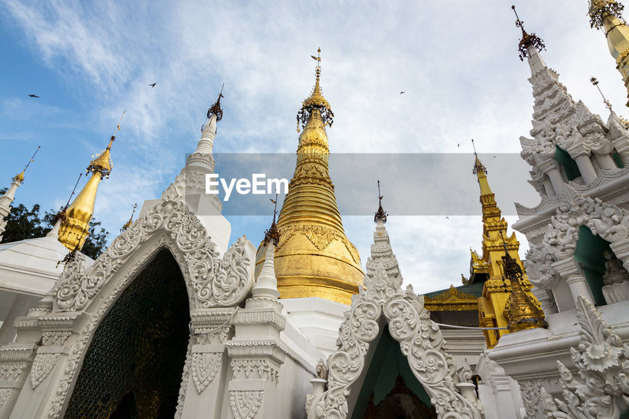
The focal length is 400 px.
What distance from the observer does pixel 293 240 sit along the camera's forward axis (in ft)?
39.2

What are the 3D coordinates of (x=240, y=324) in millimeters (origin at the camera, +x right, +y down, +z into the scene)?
(-864, 1330, 4751)

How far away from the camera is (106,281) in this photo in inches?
224

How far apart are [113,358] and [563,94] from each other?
782 cm

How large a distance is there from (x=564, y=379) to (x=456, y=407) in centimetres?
115

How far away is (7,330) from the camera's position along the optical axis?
8069mm

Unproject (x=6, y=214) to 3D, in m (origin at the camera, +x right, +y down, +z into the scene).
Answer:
(-9.55, 0.14, 12.43)

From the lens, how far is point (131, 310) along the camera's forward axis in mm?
6215

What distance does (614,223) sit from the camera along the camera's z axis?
3948 millimetres

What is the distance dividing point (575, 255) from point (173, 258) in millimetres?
5185

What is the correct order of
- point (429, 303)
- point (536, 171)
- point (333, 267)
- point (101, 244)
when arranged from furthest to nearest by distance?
1. point (101, 244)
2. point (429, 303)
3. point (333, 267)
4. point (536, 171)

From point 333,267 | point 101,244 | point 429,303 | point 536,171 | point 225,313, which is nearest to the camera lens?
point 225,313

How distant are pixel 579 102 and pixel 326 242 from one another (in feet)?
24.9

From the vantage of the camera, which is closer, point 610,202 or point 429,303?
point 610,202

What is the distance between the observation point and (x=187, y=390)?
185 inches

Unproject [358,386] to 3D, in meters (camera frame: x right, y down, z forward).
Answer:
(0.49, 1.95, 4.60)

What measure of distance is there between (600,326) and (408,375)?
2699 mm

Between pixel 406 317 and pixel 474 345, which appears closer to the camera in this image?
pixel 406 317

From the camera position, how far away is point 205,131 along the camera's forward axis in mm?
7797

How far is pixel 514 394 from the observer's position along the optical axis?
740 centimetres

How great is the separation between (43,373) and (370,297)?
433 cm

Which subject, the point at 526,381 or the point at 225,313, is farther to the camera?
the point at 225,313

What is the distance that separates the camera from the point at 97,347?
19.3 ft
